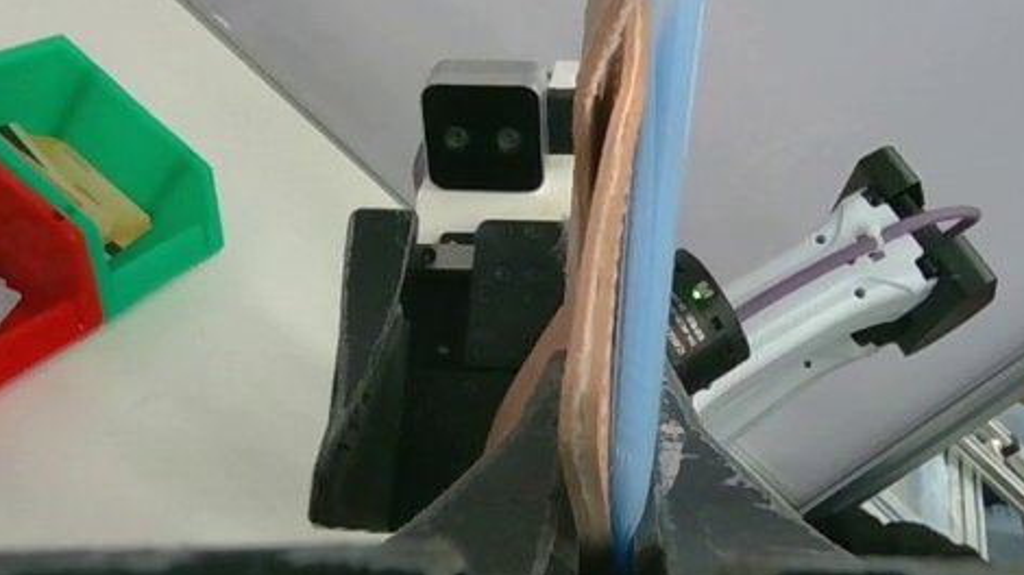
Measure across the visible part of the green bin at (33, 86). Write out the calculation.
Physical span ≈ 18.2 cm
Edges: (2, 53), (183, 271)
Span in the image = √((183 − 2)² + (271 − 53)²) = 283 px
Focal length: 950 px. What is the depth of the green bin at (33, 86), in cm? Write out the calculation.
Distance from the camera = focal length × physical span ÷ span in the image = 950 × 18.2 ÷ 283 = 61.1 cm
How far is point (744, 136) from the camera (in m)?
0.878
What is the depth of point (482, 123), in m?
0.320
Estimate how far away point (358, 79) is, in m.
0.969
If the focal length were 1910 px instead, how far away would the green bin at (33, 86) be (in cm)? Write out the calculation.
Distance from the camera = focal length × physical span ÷ span in the image = 1910 × 18.2 ÷ 283 = 122.8 cm
